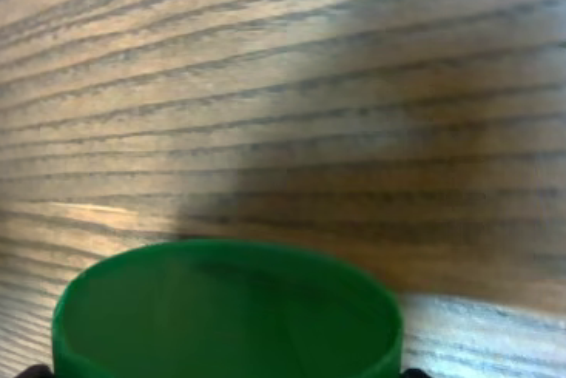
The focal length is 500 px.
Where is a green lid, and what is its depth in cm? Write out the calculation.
Pixel: (229, 337)
Endpoints: (54, 364), (400, 364)
Size in the image = 400 - 54 = 346 px
Actual size ≈ 5.6 cm
Depth = focal length · actual size / size in the image = 500 · 5.6 / 346 = 8.1 cm
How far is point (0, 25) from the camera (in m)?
0.150
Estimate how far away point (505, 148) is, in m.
0.101
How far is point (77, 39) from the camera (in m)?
0.139
